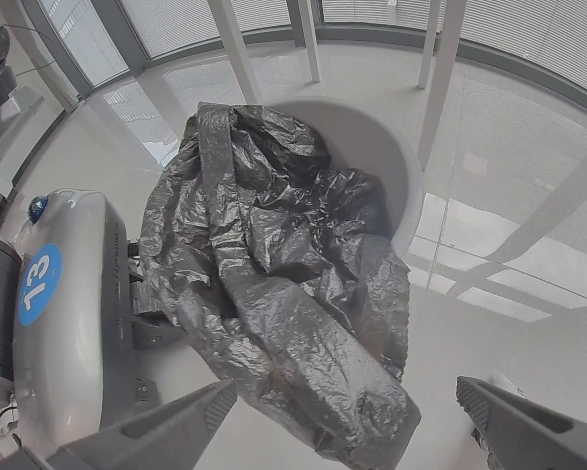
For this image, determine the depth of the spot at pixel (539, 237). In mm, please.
Around 292 mm
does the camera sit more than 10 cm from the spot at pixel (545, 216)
Yes
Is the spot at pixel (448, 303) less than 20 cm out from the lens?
No
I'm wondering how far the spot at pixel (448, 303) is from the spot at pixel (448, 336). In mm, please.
Around 53 mm
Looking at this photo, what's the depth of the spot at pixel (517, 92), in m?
Around 0.515 m
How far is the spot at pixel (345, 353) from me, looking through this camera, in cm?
Around 9.0 cm
